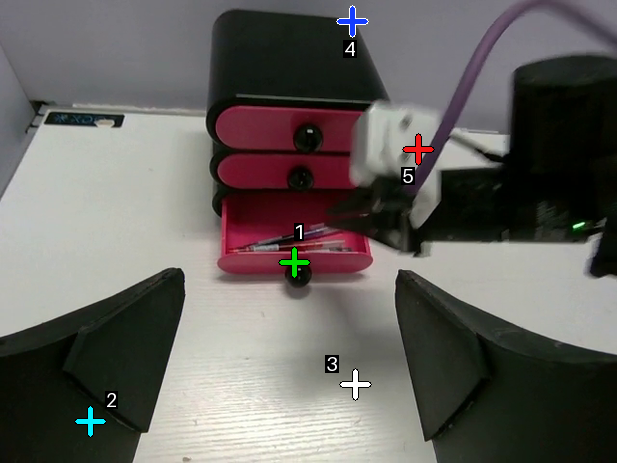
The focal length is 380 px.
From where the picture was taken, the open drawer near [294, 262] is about 0.428 meters away.
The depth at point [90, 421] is 0.086 meters.
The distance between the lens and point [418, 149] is 0.212 meters.
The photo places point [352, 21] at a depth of 0.538 meters.
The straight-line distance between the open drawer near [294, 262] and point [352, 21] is 0.364 meters.
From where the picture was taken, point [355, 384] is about 0.384 meters away.
